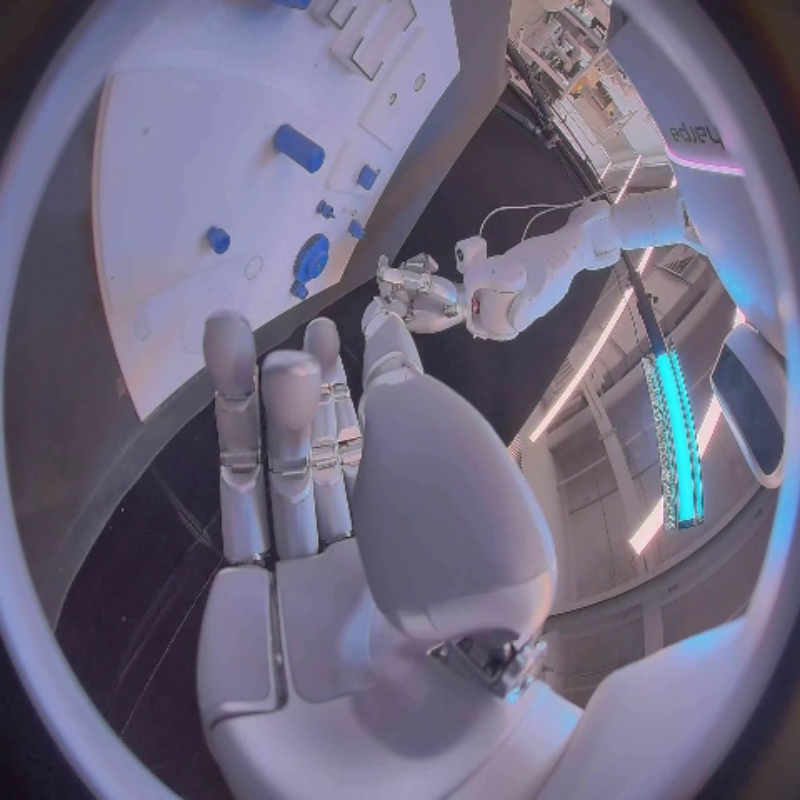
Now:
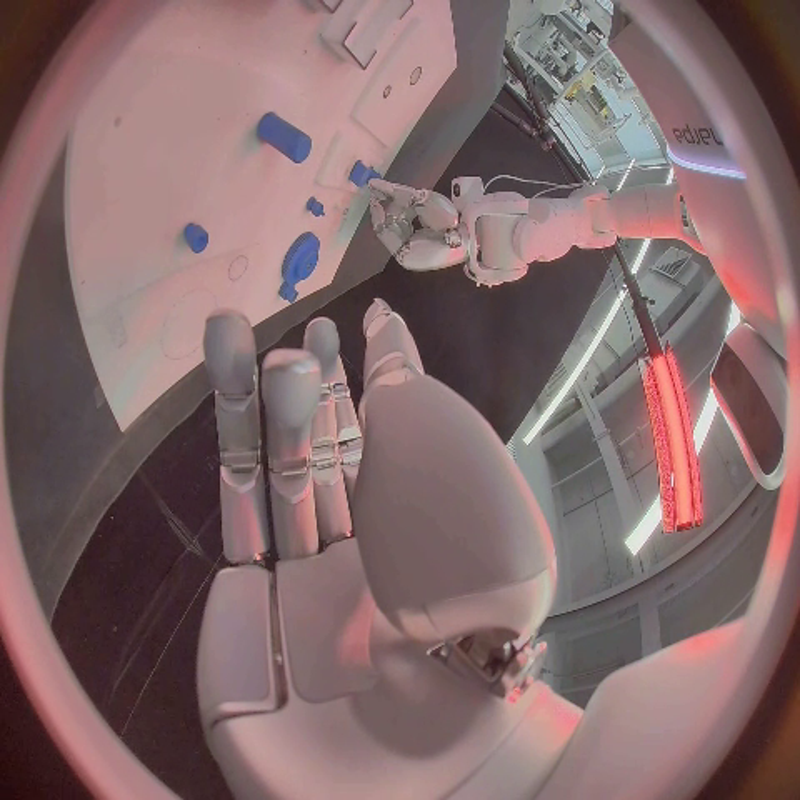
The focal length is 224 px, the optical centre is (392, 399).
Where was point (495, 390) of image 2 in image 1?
[501, 387]
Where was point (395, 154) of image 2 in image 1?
[401, 157]
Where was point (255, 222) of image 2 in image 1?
[271, 225]
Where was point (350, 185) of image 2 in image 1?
[358, 189]
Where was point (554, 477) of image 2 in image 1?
[559, 475]
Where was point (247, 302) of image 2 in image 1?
[261, 300]
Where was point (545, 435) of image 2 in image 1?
[552, 433]
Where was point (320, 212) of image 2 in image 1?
[330, 214]
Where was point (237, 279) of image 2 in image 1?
[253, 278]
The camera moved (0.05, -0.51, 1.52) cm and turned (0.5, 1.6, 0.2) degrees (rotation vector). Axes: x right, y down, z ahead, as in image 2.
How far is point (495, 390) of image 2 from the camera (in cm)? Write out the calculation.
Same point in image 1: (501, 387)
Lens distortion: small
Without the rotation = (501, 387) rotated by (-0.5, -1.6, -0.2) degrees = (493, 389)
Shift in x = 493 − 495 = -2 px, too small to triangulate
Estimated depth ≈ 116.0 cm
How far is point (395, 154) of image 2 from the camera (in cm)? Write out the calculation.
Same point in image 1: (401, 157)
Lens distortion: too large to triangulate
Estimated depth ≈ 26.9 cm
